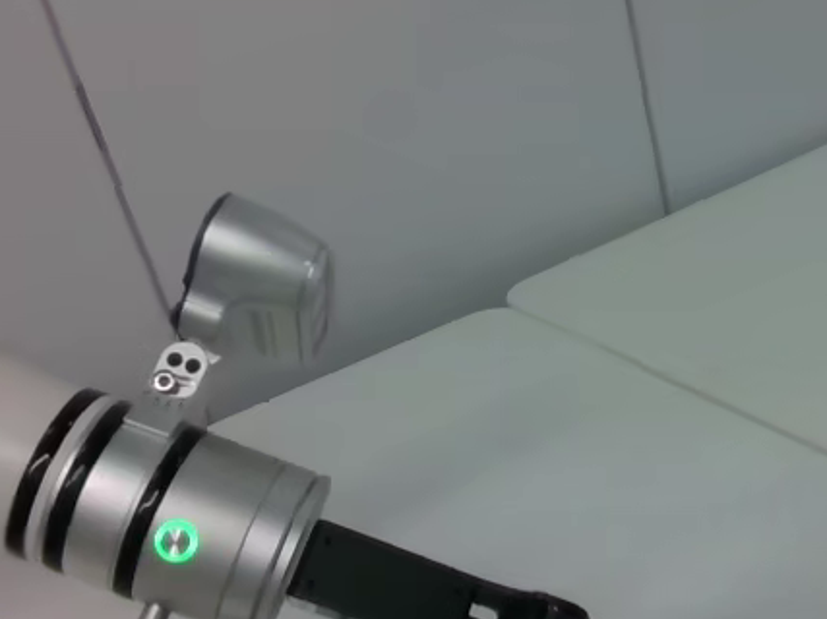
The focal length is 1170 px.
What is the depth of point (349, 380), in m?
0.800
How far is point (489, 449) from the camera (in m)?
0.670
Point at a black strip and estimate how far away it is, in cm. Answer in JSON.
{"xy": [43, 455], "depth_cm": 36.0}
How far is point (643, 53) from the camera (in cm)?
93.5
